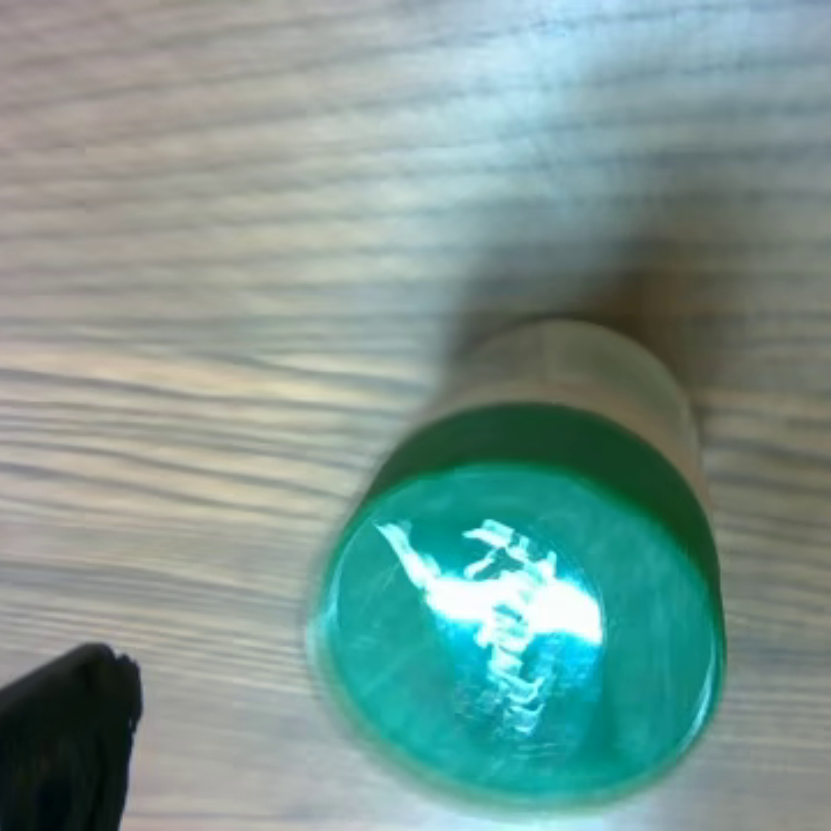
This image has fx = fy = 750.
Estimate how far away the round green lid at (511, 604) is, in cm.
11.4
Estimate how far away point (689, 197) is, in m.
0.17
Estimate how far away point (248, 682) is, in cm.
24.0
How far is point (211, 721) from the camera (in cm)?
24.8
